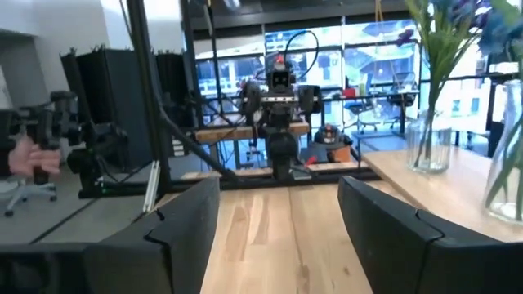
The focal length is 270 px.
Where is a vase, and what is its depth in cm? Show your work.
Location: (429, 131)
Endpoints: (426, 172), (429, 111)
Apparent span = sqrt((429 - 426)**2 + (172 - 111)**2) = 61 px
Physical span ~ 9.5 cm
Depth = focal length * physical span / apparent span = 270 * 9.5 / 61 = 42.0 cm
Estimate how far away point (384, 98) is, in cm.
436.6
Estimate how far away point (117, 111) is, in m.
3.377
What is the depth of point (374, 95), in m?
4.357
